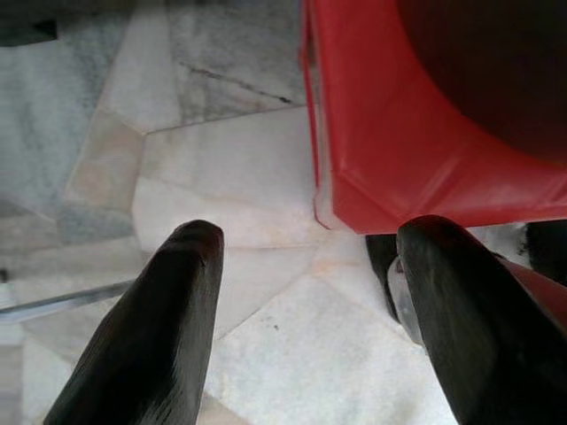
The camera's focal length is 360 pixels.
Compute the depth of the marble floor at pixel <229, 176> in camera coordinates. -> 67.1 cm
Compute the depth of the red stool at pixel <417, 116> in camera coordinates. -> 20.0 cm
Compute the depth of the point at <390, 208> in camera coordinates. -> 21.0 cm
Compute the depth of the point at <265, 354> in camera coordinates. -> 68.1 cm
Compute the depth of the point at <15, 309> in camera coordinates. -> 49.6 cm
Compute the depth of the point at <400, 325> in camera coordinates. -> 64.5 cm
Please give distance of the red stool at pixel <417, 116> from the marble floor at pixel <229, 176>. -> 50.4 cm
